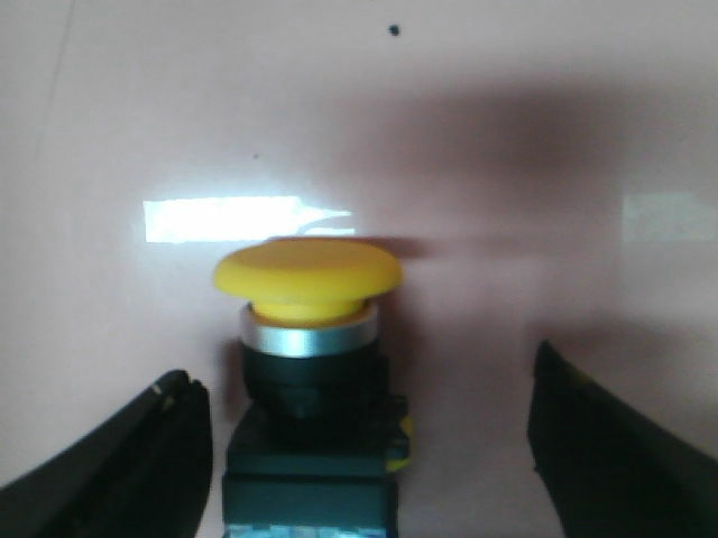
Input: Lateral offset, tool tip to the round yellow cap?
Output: left by 1.3 cm
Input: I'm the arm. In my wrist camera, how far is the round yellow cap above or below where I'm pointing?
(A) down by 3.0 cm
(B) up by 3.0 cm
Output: (B)
